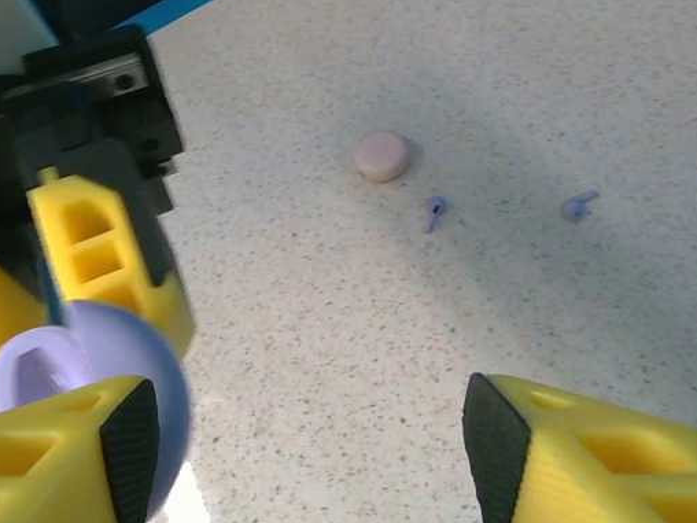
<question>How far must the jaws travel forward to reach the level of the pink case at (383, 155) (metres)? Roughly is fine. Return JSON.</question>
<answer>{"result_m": 0.37}</answer>
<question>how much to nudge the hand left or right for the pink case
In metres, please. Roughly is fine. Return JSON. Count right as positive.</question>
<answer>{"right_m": 0.07}</answer>
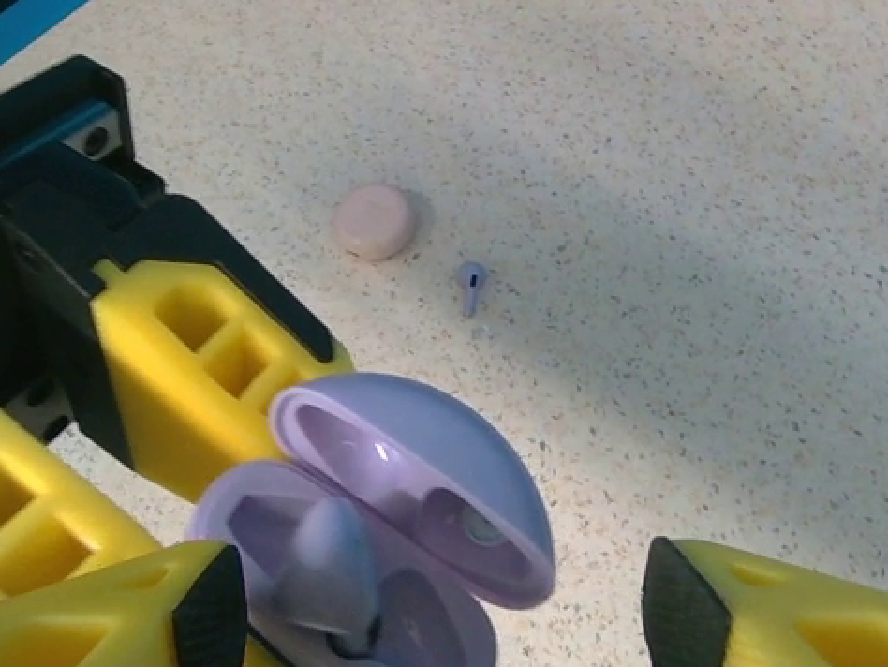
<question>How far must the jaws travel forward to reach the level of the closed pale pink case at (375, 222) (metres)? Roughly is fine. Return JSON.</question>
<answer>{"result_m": 0.34}</answer>
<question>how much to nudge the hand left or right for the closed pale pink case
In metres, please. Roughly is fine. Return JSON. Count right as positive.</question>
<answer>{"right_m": -0.04}</answer>
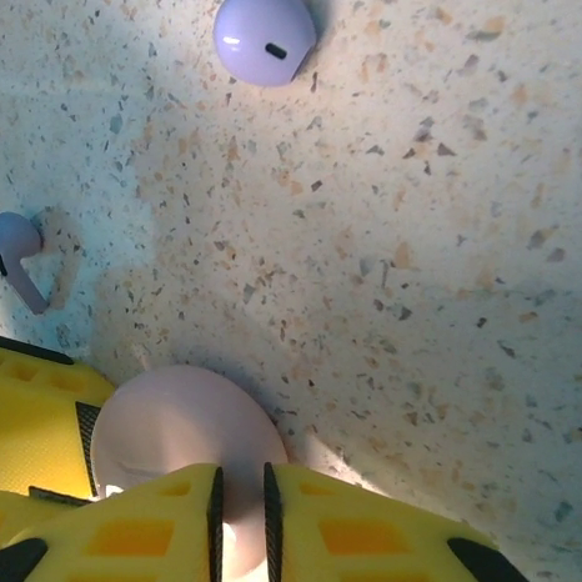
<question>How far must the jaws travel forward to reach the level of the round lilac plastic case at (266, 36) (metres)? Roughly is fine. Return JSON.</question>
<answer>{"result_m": 0.02}</answer>
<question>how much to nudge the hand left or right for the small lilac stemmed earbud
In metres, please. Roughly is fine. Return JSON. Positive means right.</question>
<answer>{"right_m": -0.07}</answer>
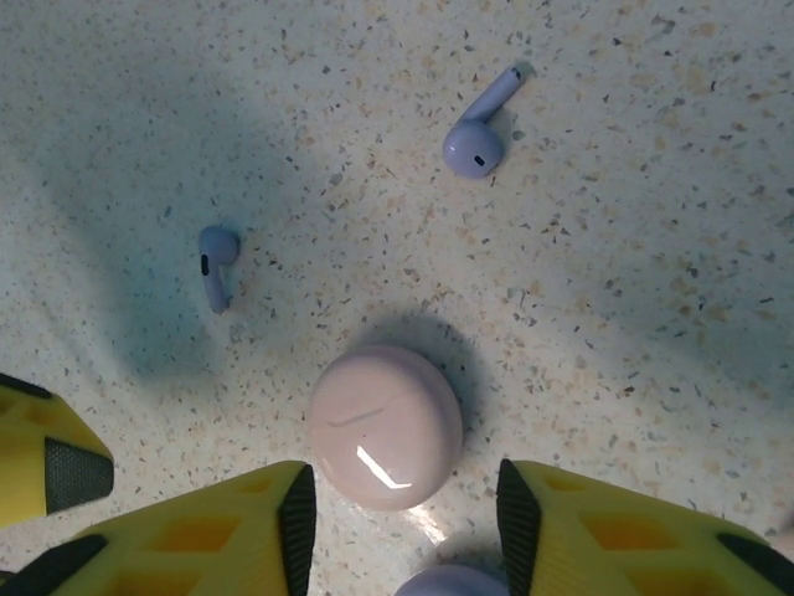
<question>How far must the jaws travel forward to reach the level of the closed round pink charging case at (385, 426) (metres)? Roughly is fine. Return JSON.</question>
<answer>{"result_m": 0.04}</answer>
